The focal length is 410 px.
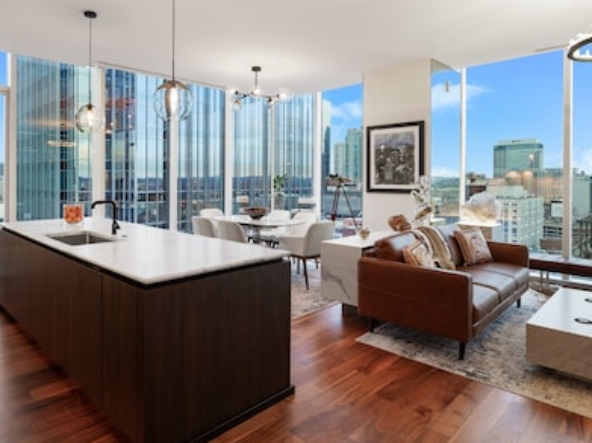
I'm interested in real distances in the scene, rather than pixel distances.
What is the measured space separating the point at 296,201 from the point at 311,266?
73.3 inches

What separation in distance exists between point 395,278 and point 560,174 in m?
3.52

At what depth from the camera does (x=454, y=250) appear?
4537 millimetres

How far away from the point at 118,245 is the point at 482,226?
471 cm

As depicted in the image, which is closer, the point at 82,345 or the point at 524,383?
the point at 82,345

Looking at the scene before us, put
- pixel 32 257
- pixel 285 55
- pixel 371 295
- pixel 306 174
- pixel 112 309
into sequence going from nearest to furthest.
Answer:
pixel 112 309
pixel 32 257
pixel 371 295
pixel 285 55
pixel 306 174

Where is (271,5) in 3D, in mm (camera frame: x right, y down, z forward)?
(-228, -1970, 3616)

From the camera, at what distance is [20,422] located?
2166 millimetres

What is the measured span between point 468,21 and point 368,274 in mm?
2740

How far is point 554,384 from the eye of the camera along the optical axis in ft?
10.3

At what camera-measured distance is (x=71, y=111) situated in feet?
17.4

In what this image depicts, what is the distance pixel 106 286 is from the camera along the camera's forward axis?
81.0 inches

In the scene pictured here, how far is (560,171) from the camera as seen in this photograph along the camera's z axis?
5820 mm

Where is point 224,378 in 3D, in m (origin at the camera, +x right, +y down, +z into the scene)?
(-0.40, 0.83, 2.26)

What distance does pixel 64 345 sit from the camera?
8.25 feet

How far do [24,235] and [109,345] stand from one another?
1556 millimetres

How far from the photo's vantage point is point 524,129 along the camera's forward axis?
19.6 ft

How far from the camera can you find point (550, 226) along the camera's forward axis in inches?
234

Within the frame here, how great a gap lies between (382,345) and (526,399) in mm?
990

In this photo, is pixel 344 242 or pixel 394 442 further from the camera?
pixel 344 242

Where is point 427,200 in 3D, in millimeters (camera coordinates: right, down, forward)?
(1535, -282, 5318)

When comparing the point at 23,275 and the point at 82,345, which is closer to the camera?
the point at 82,345

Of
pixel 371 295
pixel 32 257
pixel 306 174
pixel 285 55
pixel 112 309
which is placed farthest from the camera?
pixel 306 174
